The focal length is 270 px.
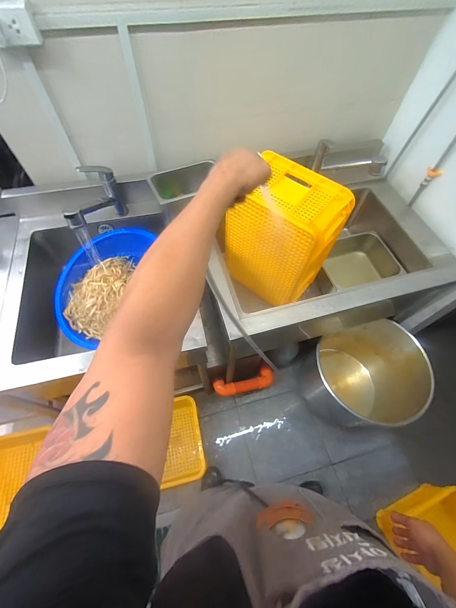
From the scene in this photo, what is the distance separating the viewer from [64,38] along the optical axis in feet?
2.28

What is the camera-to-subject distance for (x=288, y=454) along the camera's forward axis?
137.6cm

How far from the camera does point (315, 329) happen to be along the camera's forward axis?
163.9cm

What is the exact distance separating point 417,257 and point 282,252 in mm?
595

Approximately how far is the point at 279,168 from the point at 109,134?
0.60 metres

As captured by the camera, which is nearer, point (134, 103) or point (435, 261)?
point (134, 103)

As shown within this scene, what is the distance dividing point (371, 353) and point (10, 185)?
1853 millimetres

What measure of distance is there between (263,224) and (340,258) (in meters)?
0.68

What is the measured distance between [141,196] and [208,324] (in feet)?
2.07

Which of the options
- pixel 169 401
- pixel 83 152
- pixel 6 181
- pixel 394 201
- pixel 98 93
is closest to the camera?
pixel 169 401

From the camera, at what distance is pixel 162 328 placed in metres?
0.28

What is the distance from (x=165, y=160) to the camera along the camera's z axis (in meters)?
1.01

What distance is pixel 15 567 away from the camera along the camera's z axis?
5.36 inches

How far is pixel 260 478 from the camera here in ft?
4.32

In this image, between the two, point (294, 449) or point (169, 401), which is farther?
point (294, 449)

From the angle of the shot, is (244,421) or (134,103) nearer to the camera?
(134,103)

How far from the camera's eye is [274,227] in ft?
2.69

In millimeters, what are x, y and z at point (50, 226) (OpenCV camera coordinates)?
(-680, -299, 1025)

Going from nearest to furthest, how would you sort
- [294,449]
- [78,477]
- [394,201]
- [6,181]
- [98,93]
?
1. [78,477]
2. [98,93]
3. [6,181]
4. [394,201]
5. [294,449]

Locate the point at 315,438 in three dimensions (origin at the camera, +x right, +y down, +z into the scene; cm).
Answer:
(46.0, 70.6, 140.5)

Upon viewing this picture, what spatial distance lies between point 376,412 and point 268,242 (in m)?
1.27

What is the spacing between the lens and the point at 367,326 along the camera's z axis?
143.4 centimetres

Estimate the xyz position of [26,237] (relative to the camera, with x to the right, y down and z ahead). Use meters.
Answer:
(-0.716, -0.236, 0.951)
